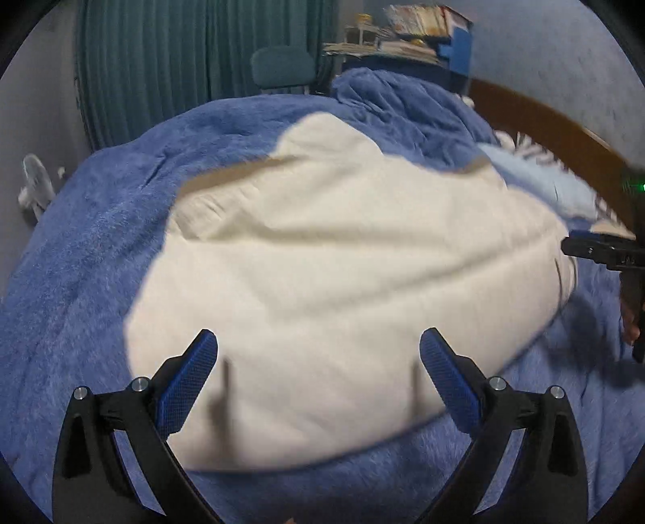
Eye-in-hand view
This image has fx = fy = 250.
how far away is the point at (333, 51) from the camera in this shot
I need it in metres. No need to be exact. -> 1.16 metres.
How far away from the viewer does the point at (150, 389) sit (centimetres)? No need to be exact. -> 6 centimetres.
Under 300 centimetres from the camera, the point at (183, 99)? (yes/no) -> Yes.
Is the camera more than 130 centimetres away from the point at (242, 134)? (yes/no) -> No.
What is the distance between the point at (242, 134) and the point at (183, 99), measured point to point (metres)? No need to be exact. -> 1.59 metres.
